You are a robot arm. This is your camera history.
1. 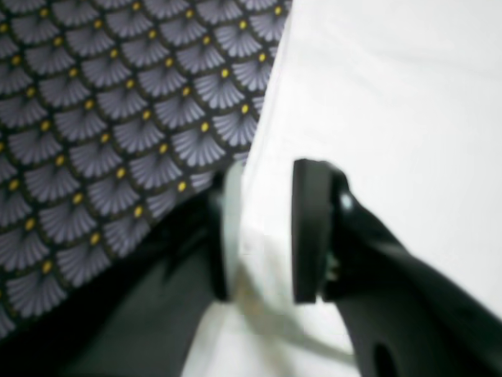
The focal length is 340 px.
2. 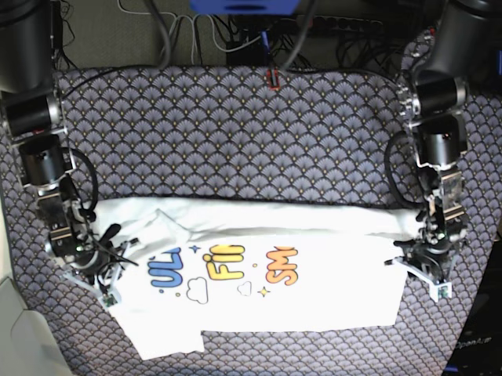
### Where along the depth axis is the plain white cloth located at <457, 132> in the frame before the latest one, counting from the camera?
201 mm.

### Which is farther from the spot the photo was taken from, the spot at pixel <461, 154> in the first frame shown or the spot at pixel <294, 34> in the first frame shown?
The spot at pixel <294, 34> in the first frame shown.

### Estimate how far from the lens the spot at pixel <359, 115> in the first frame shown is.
210 mm.

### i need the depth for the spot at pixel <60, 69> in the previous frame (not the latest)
236 mm.

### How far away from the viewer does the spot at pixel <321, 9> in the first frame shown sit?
240 mm.

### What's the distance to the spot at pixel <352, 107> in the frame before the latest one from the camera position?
212 mm.

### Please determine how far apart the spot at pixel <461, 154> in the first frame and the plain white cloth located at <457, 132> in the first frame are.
15 mm.

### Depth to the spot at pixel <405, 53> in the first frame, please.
223 mm.

